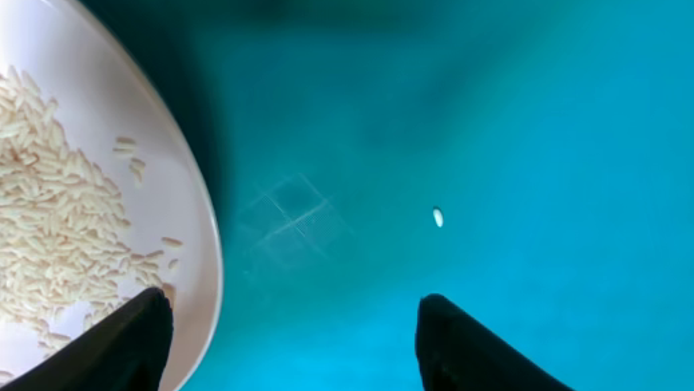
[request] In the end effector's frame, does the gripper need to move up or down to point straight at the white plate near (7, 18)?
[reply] The gripper should go up.
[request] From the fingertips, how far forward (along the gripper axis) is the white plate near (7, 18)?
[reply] Roughly 34 millimeters ahead of the tips.
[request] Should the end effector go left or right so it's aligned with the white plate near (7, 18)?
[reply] Confirmed: left.
